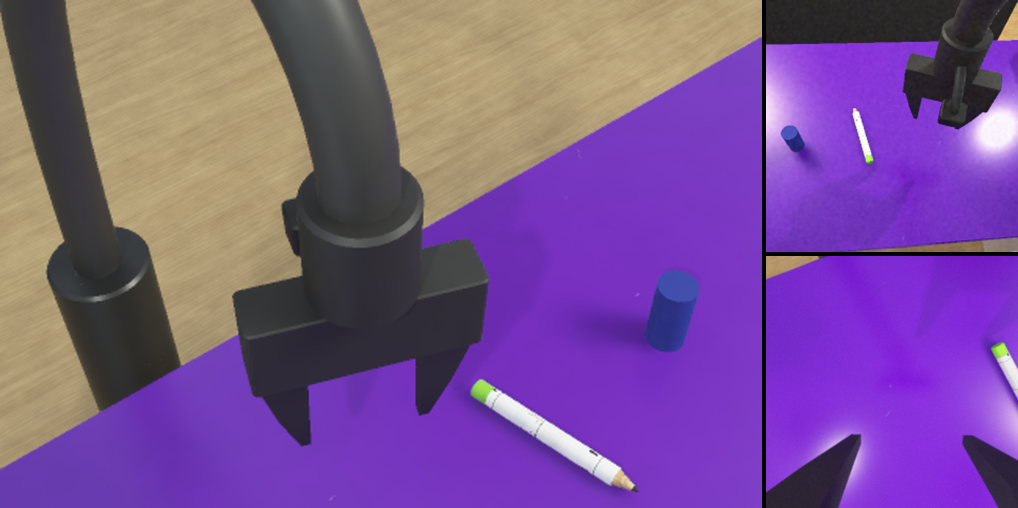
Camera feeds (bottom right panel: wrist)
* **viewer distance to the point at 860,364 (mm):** 233
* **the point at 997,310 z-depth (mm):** 212
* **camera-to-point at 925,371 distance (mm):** 228
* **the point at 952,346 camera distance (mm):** 222
